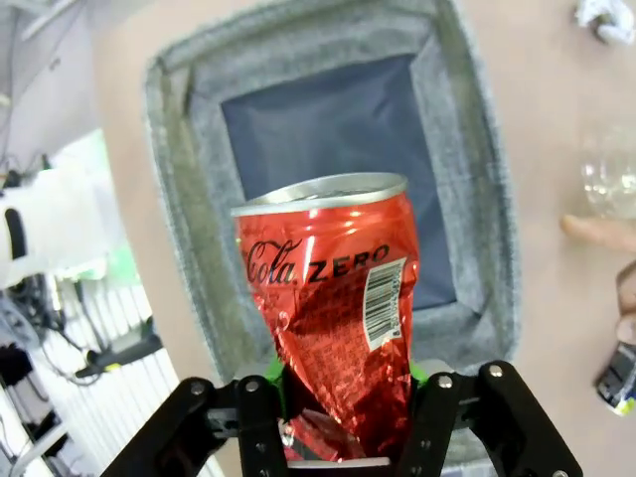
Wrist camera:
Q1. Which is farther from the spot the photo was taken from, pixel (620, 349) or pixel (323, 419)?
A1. pixel (620, 349)

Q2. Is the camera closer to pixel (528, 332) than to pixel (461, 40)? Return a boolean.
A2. False

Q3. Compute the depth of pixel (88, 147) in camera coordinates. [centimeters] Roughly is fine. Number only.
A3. 46

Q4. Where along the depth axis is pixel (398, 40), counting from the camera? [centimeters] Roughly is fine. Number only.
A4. 25

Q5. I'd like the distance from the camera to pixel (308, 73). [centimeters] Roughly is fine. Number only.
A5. 27

